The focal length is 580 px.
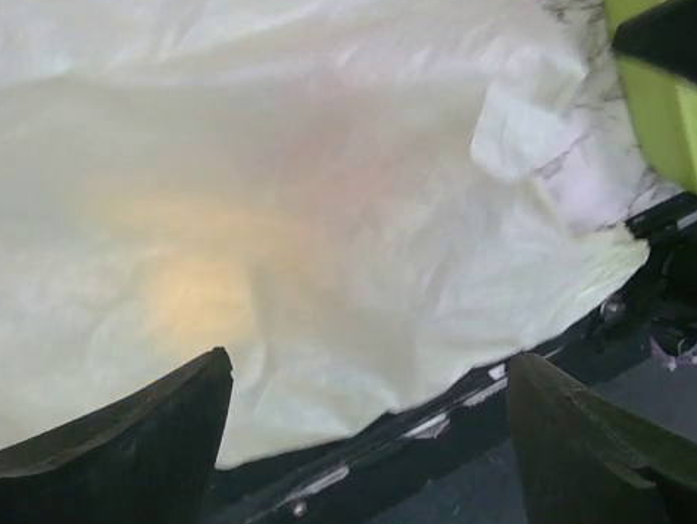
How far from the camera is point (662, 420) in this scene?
59.2cm

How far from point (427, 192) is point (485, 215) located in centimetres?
3.0

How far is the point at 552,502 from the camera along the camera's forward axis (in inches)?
4.30

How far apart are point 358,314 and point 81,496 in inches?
8.81

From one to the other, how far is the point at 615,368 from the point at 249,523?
372 millimetres

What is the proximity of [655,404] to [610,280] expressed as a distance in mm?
361

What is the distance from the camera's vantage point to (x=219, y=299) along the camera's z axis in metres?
0.320

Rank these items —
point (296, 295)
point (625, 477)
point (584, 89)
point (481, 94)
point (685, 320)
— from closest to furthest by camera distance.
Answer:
point (625, 477) < point (481, 94) < point (296, 295) < point (584, 89) < point (685, 320)

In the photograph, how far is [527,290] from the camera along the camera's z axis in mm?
288

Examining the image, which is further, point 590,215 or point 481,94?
point 590,215

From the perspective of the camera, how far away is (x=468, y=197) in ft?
0.882

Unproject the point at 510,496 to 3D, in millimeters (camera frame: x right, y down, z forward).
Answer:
(160, 230, 542)

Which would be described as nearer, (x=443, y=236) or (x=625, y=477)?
(x=625, y=477)

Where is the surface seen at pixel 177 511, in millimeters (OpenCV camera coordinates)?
(-33, 49, 112)

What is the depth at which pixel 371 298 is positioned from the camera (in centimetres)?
29.3

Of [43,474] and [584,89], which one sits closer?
[43,474]

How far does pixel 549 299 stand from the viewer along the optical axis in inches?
11.55

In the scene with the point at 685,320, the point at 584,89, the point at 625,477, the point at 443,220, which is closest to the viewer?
the point at 625,477

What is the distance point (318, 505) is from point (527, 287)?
0.936ft

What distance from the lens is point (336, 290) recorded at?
0.990ft

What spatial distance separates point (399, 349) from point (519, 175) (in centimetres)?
11.0

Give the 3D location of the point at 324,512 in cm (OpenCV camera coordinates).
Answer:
(-2.0, 20.9, 47.2)

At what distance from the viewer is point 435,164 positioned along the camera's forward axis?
0.877 ft
